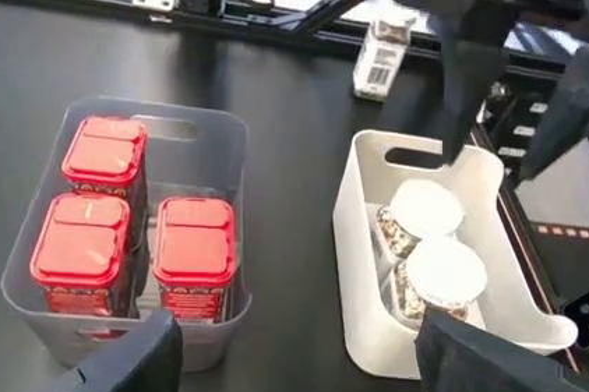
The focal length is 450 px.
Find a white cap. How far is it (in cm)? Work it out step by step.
Position in the image: (443, 265)
Opposite edges: (412, 252), (479, 294)
Size in pixels = sqrt((479 - 412)^2 + (294 - 252)^2) = 79 px
Real size: about 4.5 cm
Distance from the camera = focal length * real size / size in pixels = 450 * 4.5 / 79 = 25.6 cm
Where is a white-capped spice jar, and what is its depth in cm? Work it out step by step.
Position in the image: (422, 215)
Opposite edges: (375, 242), (451, 192)
Size in pixels = sqrt((451 - 375)^2 + (242 - 192)^2) = 91 px
Real size: about 6.1 cm
Distance from the camera = focal length * real size / size in pixels = 450 * 6.1 / 91 = 30.2 cm
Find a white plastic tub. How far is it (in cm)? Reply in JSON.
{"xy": [542, 332], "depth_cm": 31.9}
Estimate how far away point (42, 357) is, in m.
0.306
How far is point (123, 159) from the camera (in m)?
0.309
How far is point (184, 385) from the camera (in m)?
0.312
